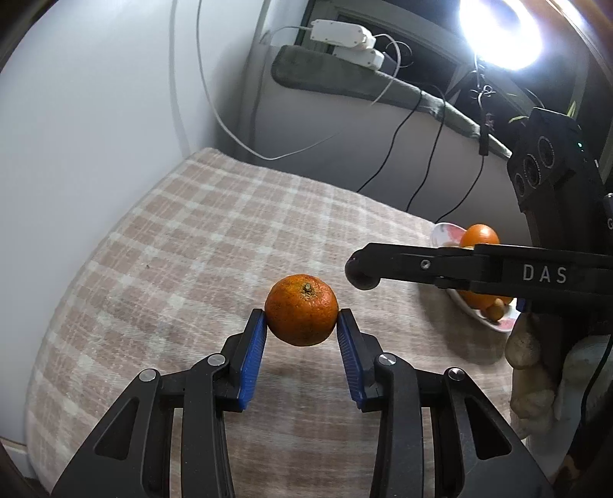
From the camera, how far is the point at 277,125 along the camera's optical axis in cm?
42.4

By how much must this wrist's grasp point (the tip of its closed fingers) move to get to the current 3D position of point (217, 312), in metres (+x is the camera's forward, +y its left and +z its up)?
(0.033, 0.063, -0.008)

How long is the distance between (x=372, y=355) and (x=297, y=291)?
0.157ft

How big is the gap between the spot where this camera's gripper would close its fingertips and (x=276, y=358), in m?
0.05

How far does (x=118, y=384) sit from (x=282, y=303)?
127 millimetres

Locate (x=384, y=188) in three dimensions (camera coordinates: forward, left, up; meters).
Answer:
(0.468, -0.175, 0.141)

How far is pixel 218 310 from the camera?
0.542 ft

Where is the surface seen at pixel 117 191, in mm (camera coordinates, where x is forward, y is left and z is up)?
(177, 186, 64)

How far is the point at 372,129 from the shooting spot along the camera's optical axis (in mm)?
391

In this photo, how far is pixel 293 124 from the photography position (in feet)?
1.37

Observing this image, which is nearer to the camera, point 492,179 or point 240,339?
point 240,339

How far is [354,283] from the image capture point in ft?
0.46

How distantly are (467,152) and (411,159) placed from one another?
0.434ft

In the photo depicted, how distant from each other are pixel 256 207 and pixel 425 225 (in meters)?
0.27

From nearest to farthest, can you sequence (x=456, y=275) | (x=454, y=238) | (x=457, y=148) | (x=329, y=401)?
(x=456, y=275)
(x=329, y=401)
(x=454, y=238)
(x=457, y=148)

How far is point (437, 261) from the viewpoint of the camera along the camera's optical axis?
0.10 m

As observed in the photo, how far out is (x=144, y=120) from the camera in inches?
6.86

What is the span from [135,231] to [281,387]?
0.19 metres

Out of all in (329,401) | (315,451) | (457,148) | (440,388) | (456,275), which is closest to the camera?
(440,388)

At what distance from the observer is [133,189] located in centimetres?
20.3

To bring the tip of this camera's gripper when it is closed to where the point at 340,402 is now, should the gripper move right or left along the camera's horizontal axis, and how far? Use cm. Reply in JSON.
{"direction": "right", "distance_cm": 2.7}

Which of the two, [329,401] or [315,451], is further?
[329,401]

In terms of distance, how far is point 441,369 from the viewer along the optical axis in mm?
170

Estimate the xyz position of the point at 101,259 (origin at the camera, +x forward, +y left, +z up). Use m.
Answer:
(0.156, 0.182, -0.004)

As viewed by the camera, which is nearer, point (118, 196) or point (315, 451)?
point (315, 451)

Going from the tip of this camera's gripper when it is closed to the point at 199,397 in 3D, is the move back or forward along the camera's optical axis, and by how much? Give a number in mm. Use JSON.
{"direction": "back", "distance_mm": 72}

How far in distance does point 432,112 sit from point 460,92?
0.569ft
